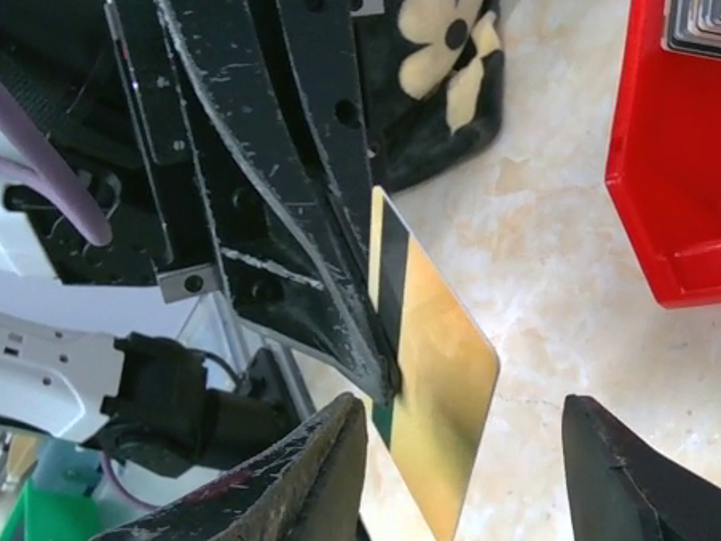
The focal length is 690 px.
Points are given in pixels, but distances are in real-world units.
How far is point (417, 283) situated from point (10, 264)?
0.259m

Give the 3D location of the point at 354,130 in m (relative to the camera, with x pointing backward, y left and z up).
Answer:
(-0.201, 0.001, 0.039)

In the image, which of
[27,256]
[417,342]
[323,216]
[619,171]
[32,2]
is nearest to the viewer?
[417,342]

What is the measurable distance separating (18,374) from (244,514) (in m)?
0.433

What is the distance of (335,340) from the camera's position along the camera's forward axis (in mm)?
193

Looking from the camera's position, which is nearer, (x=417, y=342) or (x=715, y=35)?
(x=417, y=342)

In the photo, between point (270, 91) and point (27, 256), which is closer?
point (270, 91)

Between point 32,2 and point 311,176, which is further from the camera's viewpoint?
point 32,2

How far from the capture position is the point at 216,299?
820mm

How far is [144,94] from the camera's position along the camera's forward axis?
0.678 feet

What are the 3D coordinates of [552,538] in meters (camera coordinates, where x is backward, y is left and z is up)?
(-0.333, -0.097, -0.137)

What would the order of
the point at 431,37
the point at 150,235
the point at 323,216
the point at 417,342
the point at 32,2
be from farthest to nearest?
the point at 431,37 → the point at 150,235 → the point at 32,2 → the point at 323,216 → the point at 417,342

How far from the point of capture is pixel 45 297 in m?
0.807

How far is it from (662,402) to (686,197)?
3.85 inches

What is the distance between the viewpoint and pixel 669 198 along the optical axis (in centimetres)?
28.9

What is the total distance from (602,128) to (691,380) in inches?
6.95

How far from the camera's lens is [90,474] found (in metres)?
0.900

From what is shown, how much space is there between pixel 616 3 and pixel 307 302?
1.141ft

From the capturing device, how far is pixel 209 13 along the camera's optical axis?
19.4cm

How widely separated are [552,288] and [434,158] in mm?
171

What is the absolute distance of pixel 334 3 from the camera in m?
0.204

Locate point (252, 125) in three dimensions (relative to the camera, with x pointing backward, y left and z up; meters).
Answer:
(-0.195, 0.027, 0.038)

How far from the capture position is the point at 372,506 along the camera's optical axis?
1.524 ft
